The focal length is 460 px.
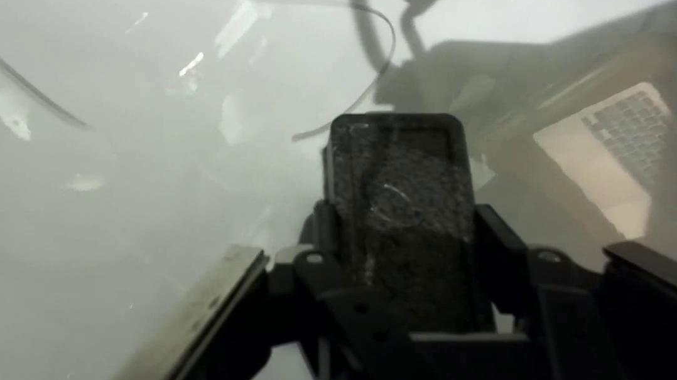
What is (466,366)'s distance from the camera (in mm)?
89

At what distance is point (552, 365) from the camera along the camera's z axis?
80 mm

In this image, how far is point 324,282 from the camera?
0.11 meters

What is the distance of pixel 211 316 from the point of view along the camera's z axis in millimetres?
98

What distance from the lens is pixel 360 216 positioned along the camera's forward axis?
0.506ft

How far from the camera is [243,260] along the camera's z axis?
4.62 inches

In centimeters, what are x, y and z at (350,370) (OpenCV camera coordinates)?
(0.2, 3.4, 8.6)

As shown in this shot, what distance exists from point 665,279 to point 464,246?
54 millimetres

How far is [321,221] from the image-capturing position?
14.7 centimetres

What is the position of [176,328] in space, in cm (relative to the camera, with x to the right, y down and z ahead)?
(-3.3, 2.9, 9.4)

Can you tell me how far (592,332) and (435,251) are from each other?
0.06 m

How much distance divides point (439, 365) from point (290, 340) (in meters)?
0.05

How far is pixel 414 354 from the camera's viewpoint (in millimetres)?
81

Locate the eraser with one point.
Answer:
(402, 175)
